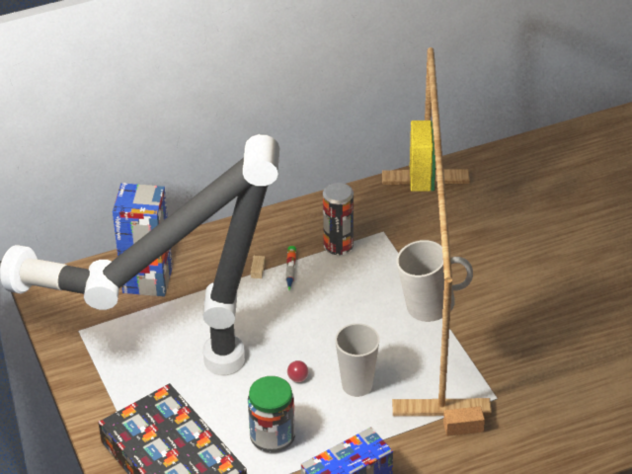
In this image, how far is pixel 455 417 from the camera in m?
2.94

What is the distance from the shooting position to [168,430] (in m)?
2.90

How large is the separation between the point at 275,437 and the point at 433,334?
0.37 metres

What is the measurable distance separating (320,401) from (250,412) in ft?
0.54

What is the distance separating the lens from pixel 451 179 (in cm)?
336.2

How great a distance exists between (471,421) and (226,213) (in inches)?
32.12

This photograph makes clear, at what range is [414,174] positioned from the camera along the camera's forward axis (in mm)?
3078

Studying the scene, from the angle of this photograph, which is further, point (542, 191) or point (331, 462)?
point (542, 191)

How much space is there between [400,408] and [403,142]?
0.78 meters

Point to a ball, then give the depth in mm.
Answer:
(297, 370), 3007 mm

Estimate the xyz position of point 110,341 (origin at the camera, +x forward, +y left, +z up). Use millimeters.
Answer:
(3103, 349, -177)

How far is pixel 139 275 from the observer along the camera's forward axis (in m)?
3.15

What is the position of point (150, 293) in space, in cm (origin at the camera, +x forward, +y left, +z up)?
(317.7, 28.7, -9.8)

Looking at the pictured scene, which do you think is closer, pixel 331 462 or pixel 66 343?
pixel 331 462

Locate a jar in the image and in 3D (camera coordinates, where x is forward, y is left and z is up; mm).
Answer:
[272, 414], at (2859, 69, -277)

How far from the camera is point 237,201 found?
279.9 centimetres

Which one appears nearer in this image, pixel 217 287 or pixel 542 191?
pixel 217 287

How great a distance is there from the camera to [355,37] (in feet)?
11.04

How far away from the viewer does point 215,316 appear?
2950 mm
